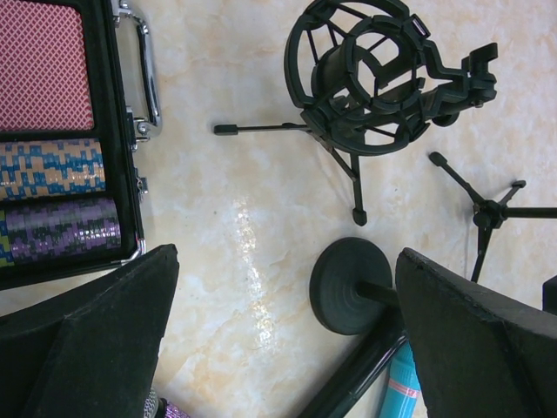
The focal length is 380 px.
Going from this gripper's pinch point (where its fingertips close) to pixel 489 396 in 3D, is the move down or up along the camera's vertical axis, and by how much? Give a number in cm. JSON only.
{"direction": "down", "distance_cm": 2.1}

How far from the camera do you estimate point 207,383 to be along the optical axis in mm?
353

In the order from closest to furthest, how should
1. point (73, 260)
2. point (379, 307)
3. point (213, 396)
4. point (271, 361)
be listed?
1. point (73, 260)
2. point (213, 396)
3. point (271, 361)
4. point (379, 307)

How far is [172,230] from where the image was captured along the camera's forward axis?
336 millimetres

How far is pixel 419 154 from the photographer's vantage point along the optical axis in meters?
0.487

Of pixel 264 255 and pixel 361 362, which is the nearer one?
pixel 264 255

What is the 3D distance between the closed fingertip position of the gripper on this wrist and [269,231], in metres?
0.234

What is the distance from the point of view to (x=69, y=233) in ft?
0.845

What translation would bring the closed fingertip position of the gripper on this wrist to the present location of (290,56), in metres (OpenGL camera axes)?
(0.005, 0.102, -0.054)

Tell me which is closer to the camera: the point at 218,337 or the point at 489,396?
the point at 489,396

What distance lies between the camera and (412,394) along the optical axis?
430 millimetres

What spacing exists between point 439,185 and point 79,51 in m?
0.438

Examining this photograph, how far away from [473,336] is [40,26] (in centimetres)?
32.3

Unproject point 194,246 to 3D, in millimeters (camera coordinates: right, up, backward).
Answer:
(-77, -35, -346)

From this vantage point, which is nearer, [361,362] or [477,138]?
[361,362]

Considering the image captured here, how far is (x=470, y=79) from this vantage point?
0.235m

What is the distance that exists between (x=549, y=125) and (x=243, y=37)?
0.579 m

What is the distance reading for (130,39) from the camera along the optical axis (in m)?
0.314

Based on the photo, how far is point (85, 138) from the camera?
0.926ft

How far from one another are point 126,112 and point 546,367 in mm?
288

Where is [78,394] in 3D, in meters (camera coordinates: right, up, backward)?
(-0.043, -0.040, -0.081)

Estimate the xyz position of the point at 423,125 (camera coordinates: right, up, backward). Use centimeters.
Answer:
(8.7, 5.0, -22.5)

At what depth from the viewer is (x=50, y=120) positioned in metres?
0.270

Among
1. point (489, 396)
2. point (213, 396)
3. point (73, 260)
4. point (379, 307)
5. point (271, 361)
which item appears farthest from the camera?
point (379, 307)

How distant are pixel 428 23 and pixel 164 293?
0.513m

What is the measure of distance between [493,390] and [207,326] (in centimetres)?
30.5

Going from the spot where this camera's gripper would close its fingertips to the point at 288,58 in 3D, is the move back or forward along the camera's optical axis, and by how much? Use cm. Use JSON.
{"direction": "forward", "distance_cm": 5.4}
